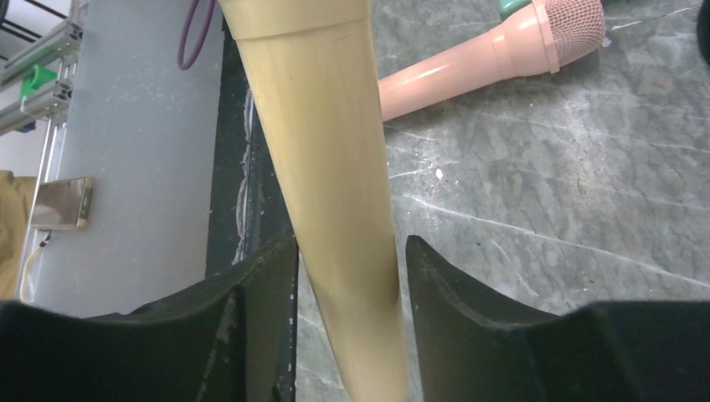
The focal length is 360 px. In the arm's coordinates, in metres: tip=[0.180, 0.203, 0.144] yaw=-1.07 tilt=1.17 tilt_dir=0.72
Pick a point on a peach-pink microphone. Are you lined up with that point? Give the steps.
Peach-pink microphone: pixel (551, 33)
Going straight down, the gripper lands at: (347, 244)
Offset right in the image: about 0.089 m
Offset up in the image: about 0.134 m
Image right, in the arm's axes = (cos(yaw), sin(yaw)) = (cos(-1.07), sin(-1.07)) = (0.480, -0.877)
Image up, in the arm's axes = (-sin(yaw), cos(yaw)) = (0.877, 0.480)
Move = offset right * image right + offset up * image up = 0.089 * (0.480, -0.877) + 0.134 * (0.877, 0.480) = (0.160, -0.014) m
Target = tip + move = (0.180, 0.203) + (0.160, -0.014) = (0.340, 0.189) m
Length of the move = sqrt(0.160^2 + (-0.014)^2) = 0.161 m
Lined up (within 0.02 m)? 0.161 >= 0.02, so no
